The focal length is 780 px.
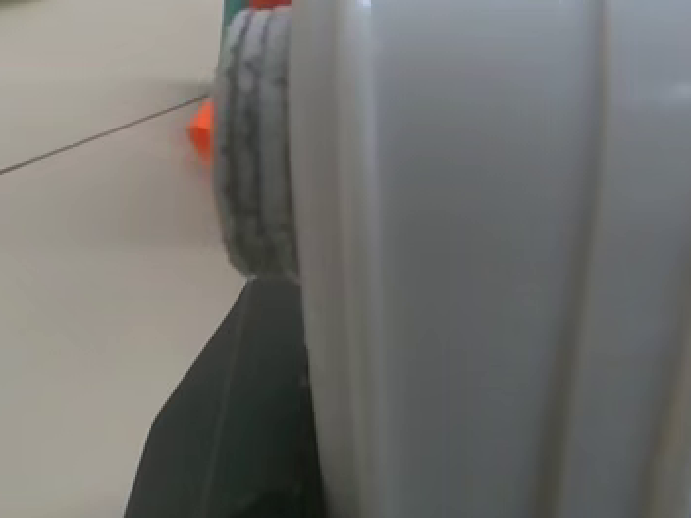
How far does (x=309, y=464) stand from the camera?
63 millimetres

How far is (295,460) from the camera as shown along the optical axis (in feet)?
0.21

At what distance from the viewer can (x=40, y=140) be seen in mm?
420

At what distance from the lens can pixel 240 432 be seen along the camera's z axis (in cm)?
6.4

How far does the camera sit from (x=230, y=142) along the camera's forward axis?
6.3 cm

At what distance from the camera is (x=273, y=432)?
0.212ft
